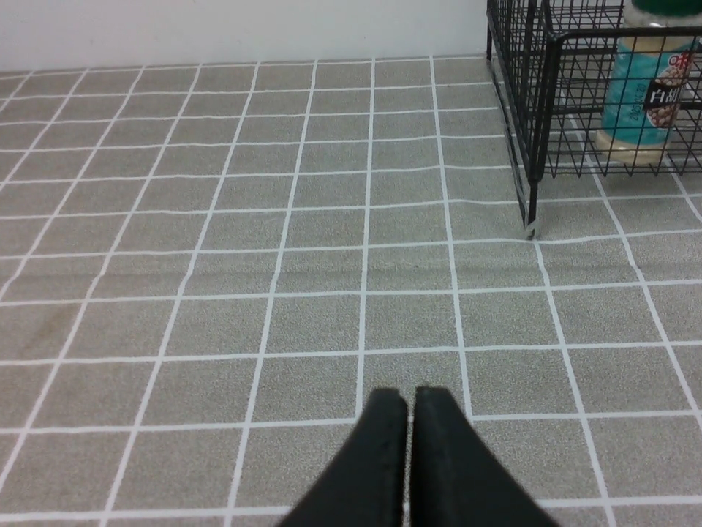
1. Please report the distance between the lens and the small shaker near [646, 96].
The camera is 35.6 centimetres from the small shaker near [646, 96].
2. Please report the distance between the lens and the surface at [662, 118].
The camera is 36.7 centimetres from the surface at [662, 118].
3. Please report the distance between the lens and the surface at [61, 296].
The camera is 36.1 centimetres from the surface at [61, 296].
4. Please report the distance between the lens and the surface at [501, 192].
The camera is 40.2 centimetres from the surface at [501, 192].
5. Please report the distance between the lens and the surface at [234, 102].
The camera is 51.3 centimetres from the surface at [234, 102].
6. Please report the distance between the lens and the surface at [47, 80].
The camera is 55.8 centimetres from the surface at [47, 80].
